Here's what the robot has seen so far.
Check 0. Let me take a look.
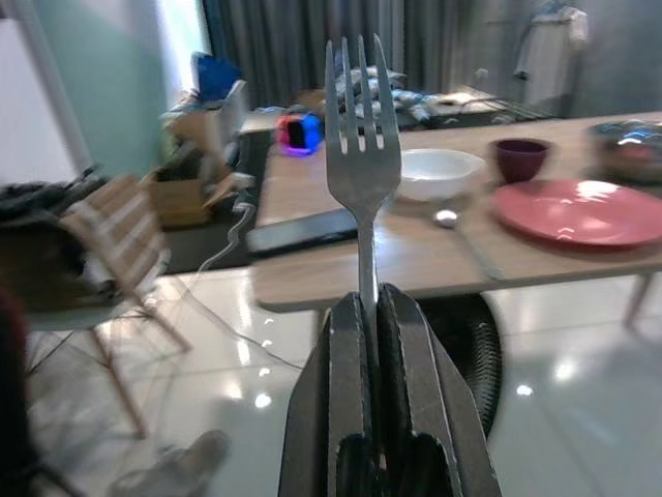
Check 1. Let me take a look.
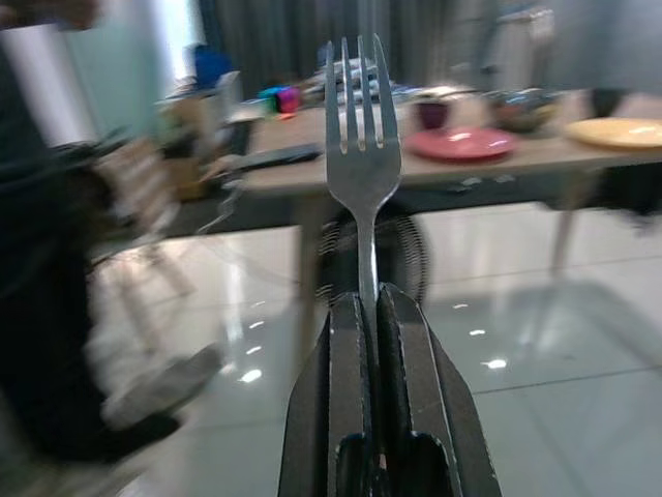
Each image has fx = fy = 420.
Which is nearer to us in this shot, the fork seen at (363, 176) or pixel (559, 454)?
fork seen at (363, 176)
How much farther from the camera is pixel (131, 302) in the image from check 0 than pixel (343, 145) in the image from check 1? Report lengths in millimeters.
773
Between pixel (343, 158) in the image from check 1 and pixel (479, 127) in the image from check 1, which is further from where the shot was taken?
pixel (479, 127) in the image from check 1
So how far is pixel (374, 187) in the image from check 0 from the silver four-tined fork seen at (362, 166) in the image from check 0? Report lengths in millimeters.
9
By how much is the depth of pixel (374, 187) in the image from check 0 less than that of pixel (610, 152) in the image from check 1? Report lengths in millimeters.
650
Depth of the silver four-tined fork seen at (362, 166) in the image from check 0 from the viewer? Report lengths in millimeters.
130
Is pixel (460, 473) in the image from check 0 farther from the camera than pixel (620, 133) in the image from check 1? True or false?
False.
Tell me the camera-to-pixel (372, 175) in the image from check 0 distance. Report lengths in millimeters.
128
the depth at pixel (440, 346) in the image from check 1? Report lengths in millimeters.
80
